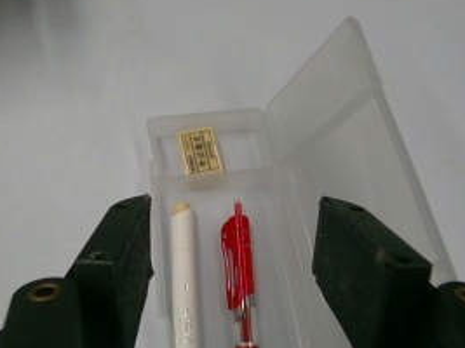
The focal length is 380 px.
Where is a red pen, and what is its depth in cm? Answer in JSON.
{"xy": [244, 282], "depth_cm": 19.4}
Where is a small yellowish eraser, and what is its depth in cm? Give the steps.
Position in the image: (199, 150)
Edge pixels: (181, 155), (217, 148)
Apparent size = √((217 - 181)² + (155 - 148)²) = 37 px
Actual size ≈ 2.2 cm
Distance from the camera = focal length × actual size / apparent size = 380 × 2.2 / 37 = 22.6 cm
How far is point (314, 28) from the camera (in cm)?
28.6
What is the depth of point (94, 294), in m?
0.072
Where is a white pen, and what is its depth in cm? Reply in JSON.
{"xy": [185, 293], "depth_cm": 19.8}
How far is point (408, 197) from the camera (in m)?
0.136
